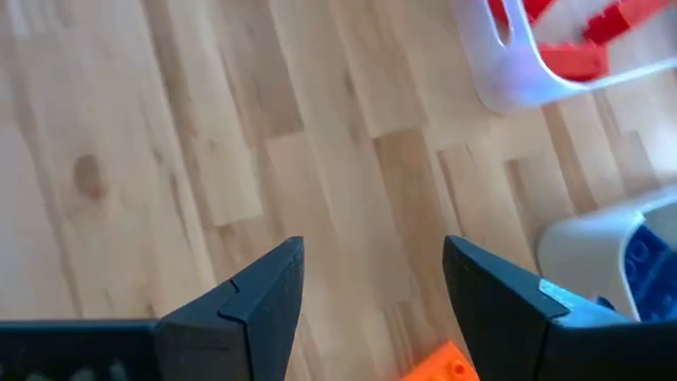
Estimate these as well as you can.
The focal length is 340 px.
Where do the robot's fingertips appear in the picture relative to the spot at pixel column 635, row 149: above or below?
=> below
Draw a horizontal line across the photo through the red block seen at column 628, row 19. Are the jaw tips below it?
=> yes
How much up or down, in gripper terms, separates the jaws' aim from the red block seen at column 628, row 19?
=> up: 8.5cm
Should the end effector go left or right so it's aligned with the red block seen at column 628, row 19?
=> right
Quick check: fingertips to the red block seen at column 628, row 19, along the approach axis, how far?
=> 16.9cm
